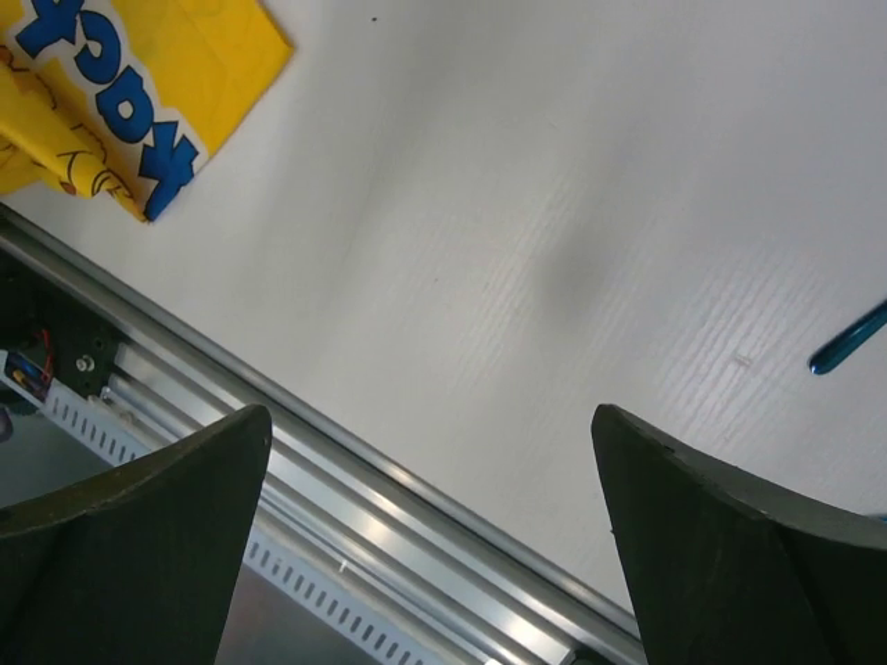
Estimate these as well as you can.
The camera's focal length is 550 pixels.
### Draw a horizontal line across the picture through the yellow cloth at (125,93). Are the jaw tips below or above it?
below

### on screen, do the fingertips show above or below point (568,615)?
above

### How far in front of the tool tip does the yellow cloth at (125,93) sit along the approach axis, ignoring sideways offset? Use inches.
11.4 inches

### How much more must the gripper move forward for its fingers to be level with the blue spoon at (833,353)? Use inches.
3.5 inches

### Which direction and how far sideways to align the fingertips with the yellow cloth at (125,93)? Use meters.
0.216 meters to the left

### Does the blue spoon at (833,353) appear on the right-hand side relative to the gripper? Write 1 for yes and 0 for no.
1

